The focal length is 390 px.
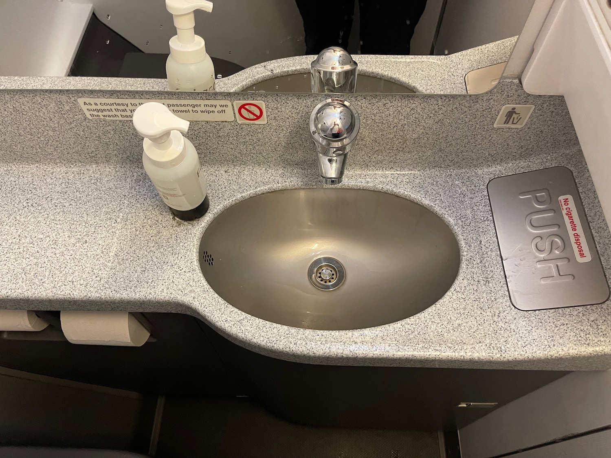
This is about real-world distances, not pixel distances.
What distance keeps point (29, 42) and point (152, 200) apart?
0.30 meters

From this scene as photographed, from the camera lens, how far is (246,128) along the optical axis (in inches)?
27.0

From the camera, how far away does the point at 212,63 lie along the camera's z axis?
23.6 inches

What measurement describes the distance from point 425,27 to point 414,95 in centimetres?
10

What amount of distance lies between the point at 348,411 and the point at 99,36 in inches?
35.9

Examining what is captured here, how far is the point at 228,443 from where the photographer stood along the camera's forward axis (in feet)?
4.05

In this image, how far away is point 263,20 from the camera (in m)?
0.59

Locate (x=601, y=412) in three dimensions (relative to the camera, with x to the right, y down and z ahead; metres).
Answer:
(0.46, 0.28, 0.61)

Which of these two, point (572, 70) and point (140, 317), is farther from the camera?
point (140, 317)

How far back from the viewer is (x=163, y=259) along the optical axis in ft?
2.09

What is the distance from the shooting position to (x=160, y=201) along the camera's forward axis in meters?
0.71

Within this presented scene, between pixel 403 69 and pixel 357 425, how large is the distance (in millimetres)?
963

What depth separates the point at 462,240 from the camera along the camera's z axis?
2.10ft

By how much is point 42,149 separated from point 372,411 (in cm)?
90

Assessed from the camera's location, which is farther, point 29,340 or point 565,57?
point 29,340

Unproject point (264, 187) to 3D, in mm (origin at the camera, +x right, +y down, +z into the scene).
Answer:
(-74, -75, 718)

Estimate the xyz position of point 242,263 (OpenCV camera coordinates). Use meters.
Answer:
(-0.12, 0.07, 0.75)

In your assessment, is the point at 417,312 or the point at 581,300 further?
the point at 417,312

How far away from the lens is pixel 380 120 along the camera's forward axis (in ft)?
2.19

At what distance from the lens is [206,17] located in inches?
22.0

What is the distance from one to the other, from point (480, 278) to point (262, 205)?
392 mm
